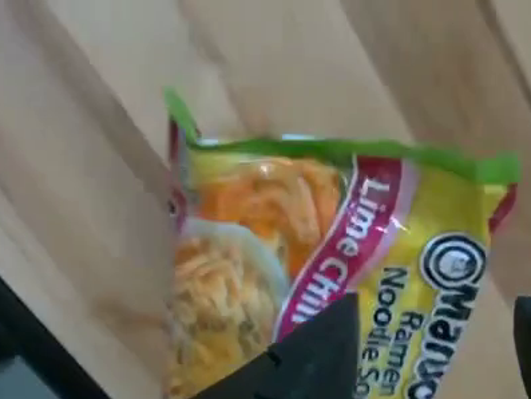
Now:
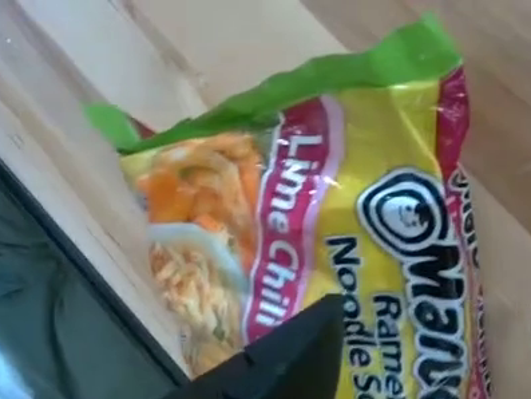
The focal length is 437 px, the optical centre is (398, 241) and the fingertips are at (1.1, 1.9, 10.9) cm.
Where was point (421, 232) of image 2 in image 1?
[461, 275]
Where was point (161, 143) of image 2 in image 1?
[231, 147]
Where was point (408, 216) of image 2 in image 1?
[458, 264]
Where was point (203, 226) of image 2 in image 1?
[255, 232]
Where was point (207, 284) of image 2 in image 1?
[239, 281]
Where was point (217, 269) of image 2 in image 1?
[257, 271]
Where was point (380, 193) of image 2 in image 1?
[442, 245]
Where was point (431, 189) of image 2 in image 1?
[480, 253]
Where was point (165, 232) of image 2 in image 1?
[218, 230]
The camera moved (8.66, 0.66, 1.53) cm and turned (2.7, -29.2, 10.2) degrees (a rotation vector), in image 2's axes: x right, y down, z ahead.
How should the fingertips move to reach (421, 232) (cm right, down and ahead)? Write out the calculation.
Same point in image 1: (461, 275)
Lens distortion: small
Corrected for the turn = (461, 275) rotated by (-2.7, 29.2, -10.2) degrees = (741, 269)
Parallax in x = 741 − 421 = 320 px
Pixels from centre = 741 − 398 = 343 px
Depth = (focal length × move right − pixels from centre × move ahead) ÷ parallax = (437 × 8.66 − 343 × 1.53) ÷ 320 = (3784.42 − 524.79) ÷ 320 = 3259.63 ÷ 320 = 10.2 cm
Right of the camera = (x − centre x) × depth ÷ focal length = (421 − 398) × 10.2 ÷ 437 = 0.5 cm
Down from the camera = (y − centre y) × depth ÷ focal length = (232 − 241) × 10.2 ÷ 437 = -0.2 cm
From the fingertips = (right, down, depth) − fingertips = (0.5, -0.2, 10.2) − (1.1, 1.9, 10.9) = (-0.6, -2.1, -0.7) cm
Is that point where the fingertips would close? no
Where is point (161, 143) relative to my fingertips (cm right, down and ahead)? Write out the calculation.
Same point in image 1: (231, 147)
Lens distortion: small
Corrected for the turn = (231, 147) rotated by (-2.7, 29.2, -10.2) degrees = (450, 183)
Parallax in x = 450 − 161 = 289 px
Pixels from centre = 450 − 398 = 52 px
Depth = (focal length × move right − pixels from centre × move ahead) ÷ parallax = (437 × 8.66 − 52 × 1.53) ÷ 289 = (3784.42 − 79.56) ÷ 289 = 3704.86 ÷ 289 = 12.8 cm
Right of the camera = (x − centre x) × depth ÷ focal length = (161 − 398) × 12.8 ÷ 437 = -6.9 cm
Down from the camera = (y − centre y) × depth ÷ focal length = (143 − 241) × 12.8 ÷ 437 = -2.9 cm
From the fingertips = (right, down, depth) − fingertips = (-6.9, -2.9, 12.8) − (1.1, 1.9, 10.9) = (-8.0, -4.8, 1.9) cm
Is that point where the fingertips would close? no
